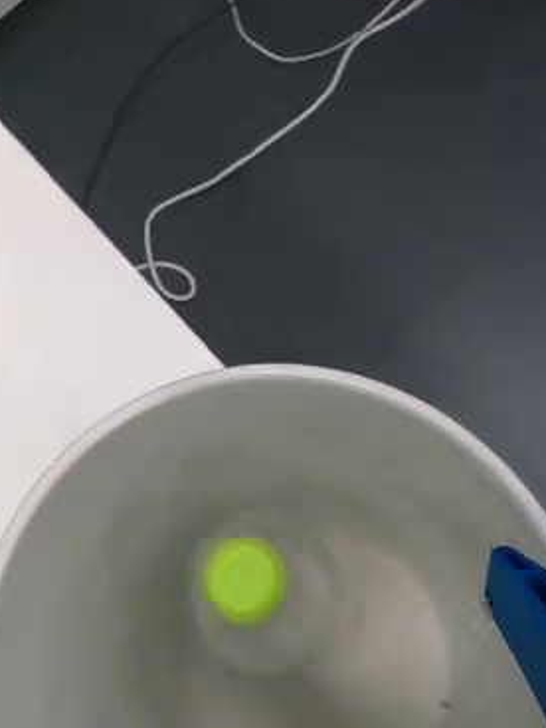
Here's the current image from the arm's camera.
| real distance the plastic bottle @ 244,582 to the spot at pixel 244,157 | 1.302 m |
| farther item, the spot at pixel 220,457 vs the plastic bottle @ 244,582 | The spot at pixel 220,457 |
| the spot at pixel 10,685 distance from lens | 0.277 m |
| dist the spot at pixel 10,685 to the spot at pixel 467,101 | 1.417 m |
